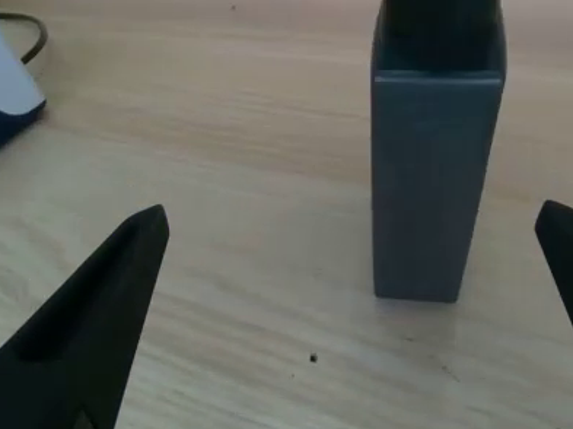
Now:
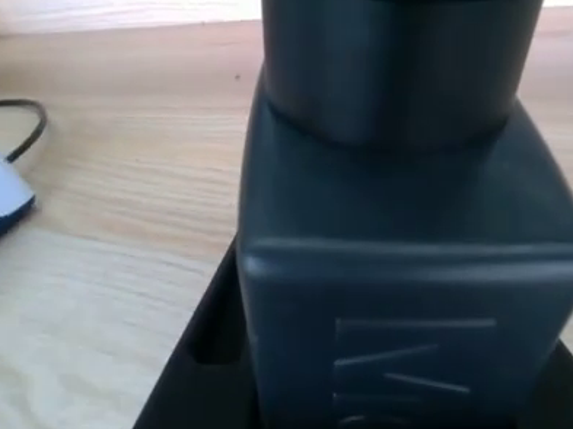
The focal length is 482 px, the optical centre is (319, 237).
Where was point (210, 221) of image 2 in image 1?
[215, 128]
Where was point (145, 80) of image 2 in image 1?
[140, 5]
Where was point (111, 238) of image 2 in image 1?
[123, 139]
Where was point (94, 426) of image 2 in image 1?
hidden
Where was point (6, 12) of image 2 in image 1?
out of view
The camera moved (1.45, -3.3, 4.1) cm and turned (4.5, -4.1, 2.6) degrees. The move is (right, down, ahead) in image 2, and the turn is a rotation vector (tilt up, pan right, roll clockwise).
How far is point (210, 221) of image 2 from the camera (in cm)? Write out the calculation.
In image 1: (215, 128)
Lens distortion: small
Without the rotation = (215, 128) rotated by (-4.5, 4.1, -2.6) degrees = (248, 172)
Shift in y = 172 - 221 = -49 px
Pixels from centre = 172 - 237 = -65 px
Depth = (focal length * move down - pixels from centre * move ahead) / shift = (482 * (-3.3) - (-65) * 4.1) / (-49) = (-1590.6 - (-266.5)) / (-49) = -1324.1 / (-49) = 27.0 cm
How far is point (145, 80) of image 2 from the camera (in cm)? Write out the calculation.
In image 1: (140, 5)
Lens distortion: small
Without the rotation = (140, 5) rotated by (-4.5, 4.1, -2.6) degrees = (175, 62)
Shift in x = 175 - 145 = 30 px
Pixels from centre = 175 - 319 = -144 px
Depth = (focal length * move right - pixels from centre * move ahead) / shift = (482 * 1.45 - (-144) * 4.1) / 30 = (698.9 - (-590.4)) / 30 = 1289.3 / 30 = 43.0 cm
